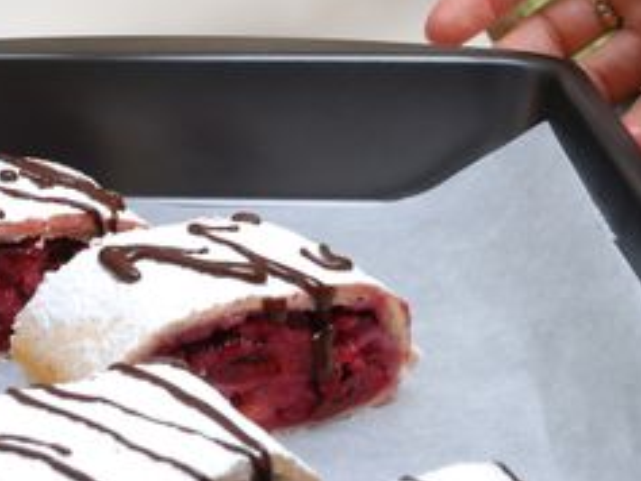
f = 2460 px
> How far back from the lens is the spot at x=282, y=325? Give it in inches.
27.1 inches
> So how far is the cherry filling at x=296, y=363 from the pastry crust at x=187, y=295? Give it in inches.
1.5 inches
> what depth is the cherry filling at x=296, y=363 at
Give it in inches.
26.9 inches
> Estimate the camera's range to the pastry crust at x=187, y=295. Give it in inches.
26.5 inches
